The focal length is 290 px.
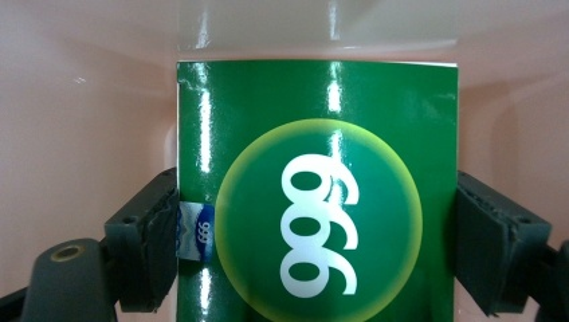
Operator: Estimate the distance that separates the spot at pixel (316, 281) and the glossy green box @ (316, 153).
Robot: approx 3.3 cm
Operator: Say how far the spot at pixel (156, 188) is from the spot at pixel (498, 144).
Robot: Around 17.9 cm.
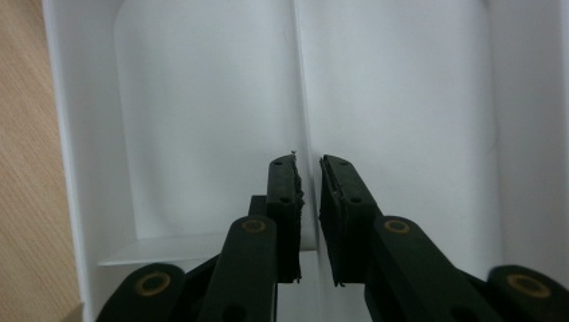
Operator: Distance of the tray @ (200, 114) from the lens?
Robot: Approximately 12.4 cm.
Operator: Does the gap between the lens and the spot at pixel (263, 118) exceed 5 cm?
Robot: Yes
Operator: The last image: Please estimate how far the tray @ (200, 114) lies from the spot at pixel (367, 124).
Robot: Just about 7.0 cm.
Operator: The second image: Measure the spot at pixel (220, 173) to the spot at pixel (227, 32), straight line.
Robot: 5.9 cm
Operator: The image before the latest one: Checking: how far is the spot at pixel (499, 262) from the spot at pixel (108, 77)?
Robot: The distance is about 19.0 cm.
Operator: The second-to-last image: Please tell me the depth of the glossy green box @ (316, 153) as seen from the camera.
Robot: Close to 7.5 cm.
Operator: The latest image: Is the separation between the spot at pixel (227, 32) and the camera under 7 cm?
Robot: No
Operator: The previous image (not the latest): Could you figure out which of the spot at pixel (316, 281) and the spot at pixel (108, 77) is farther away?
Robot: The spot at pixel (108, 77) is farther.
